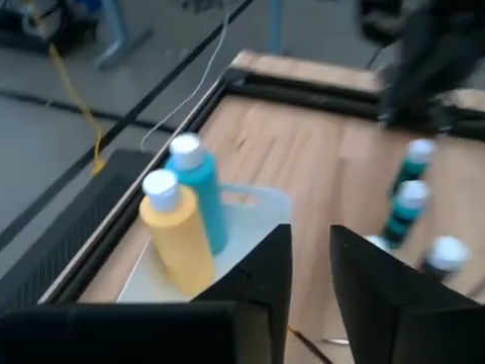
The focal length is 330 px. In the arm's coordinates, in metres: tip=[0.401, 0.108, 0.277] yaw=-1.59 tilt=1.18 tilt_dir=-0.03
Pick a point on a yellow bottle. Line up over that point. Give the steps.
Yellow bottle: pixel (171, 215)
Going straight down, the gripper lands: below the picture
Offset right in the picture ≈ -0.101 m
Offset up in the picture ≈ 0.119 m
Picture right, in the arm's axes = (cos(yaw), sin(yaw)) = (cos(-1.59), sin(-1.59)) = (-0.019, -1.000)
Picture up, in the arm's axes = (-sin(yaw), cos(yaw)) = (1.000, -0.019)
Move = offset right × picture right + offset up × picture up = -0.101 × (-0.019, -1.000) + 0.119 × (1.000, -0.019) = (0.121, 0.099) m
Target = tip + move = (0.401, 0.108) + (0.121, 0.099) = (0.522, 0.207) m
Length of the move = √(0.121² + 0.099²) = 0.156 m
Lined up before the move (within 0.02 m)? 0.156 ≥ 0.02, so no
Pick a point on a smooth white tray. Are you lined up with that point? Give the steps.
Smooth white tray: pixel (254, 218)
Going straight down, the gripper lands: below the picture
Offset right in the picture ≈ -0.045 m
Offset up in the picture ≈ 0.235 m
Picture right, in the arm's axes = (cos(yaw), sin(yaw)) = (cos(-1.59), sin(-1.59)) = (-0.019, -1.000)
Picture up, in the arm's axes = (-sin(yaw), cos(yaw)) = (1.000, -0.019)
Move = offset right × picture right + offset up × picture up = -0.045 × (-0.019, -1.000) + 0.235 × (1.000, -0.019) = (0.236, 0.041) m
Target = tip + move = (0.401, 0.108) + (0.236, 0.041) = (0.637, 0.149) m
Length of the move = √(0.236² + 0.041²) = 0.240 m
Lined up (within 0.02 m)? 0.240 ≥ 0.02, so no
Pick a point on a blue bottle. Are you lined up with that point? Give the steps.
Blue bottle: pixel (408, 205)
Going straight down, the gripper lands: below the picture
Offset right in the picture ≈ 0.137 m
Offset up in the picture ≈ 0.191 m
Picture right, in the arm's axes = (cos(yaw), sin(yaw)) = (cos(-1.59), sin(-1.59)) = (-0.019, -1.000)
Picture up, in the arm's axes = (-sin(yaw), cos(yaw)) = (1.000, -0.019)
Move = offset right × picture right + offset up × picture up = 0.137 × (-0.019, -1.000) + 0.191 × (1.000, -0.019) = (0.188, -0.141) m
Target = tip + move = (0.401, 0.108) + (0.188, -0.141) = (0.589, -0.033) m
Length of the move = √(0.188² + (-0.141)²) = 0.235 m
Lined up (within 0.02 m)? 0.235 ≥ 0.02, so no
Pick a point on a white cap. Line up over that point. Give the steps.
White cap: pixel (162, 181)
Going straight down, the gripper lands: below the picture
Offset right in the picture ≈ -0.108 m
Offset up in the picture ≈ 0.134 m
Picture right, in the arm's axes = (cos(yaw), sin(yaw)) = (cos(-1.59), sin(-1.59)) = (-0.019, -1.000)
Picture up, in the arm's axes = (-sin(yaw), cos(yaw)) = (1.000, -0.019)
Move = offset right × picture right + offset up × picture up = -0.108 × (-0.019, -1.000) + 0.134 × (1.000, -0.019) = (0.136, 0.105) m
Target = tip + move = (0.401, 0.108) + (0.136, 0.105) = (0.537, 0.213) m
Length of the move = √(0.136² + 0.105²) = 0.172 m
Lined up before the move (within 0.02 m)? 0.172 ≥ 0.02, so no
